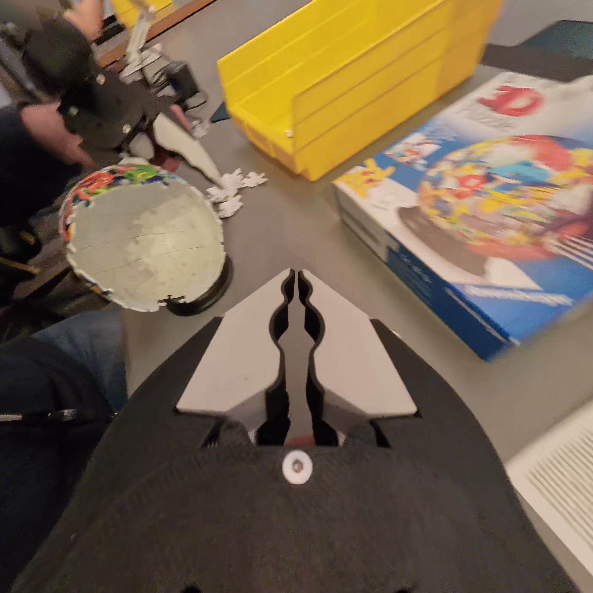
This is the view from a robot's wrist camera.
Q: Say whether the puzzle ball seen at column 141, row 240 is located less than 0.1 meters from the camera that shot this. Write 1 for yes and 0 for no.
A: 0
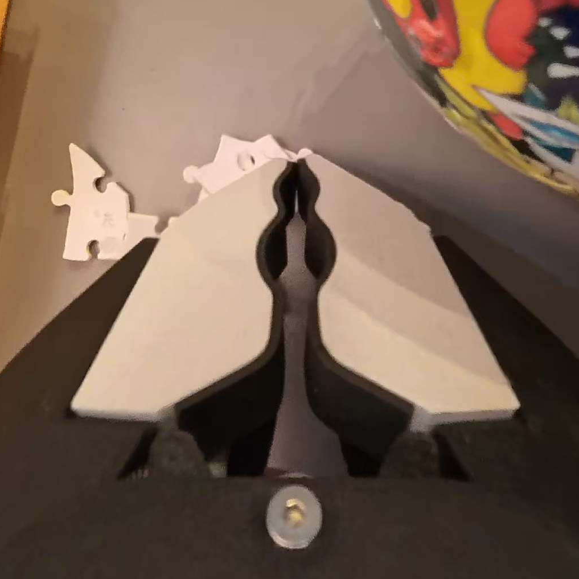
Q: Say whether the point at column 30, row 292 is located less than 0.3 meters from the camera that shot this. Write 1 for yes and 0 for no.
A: 1
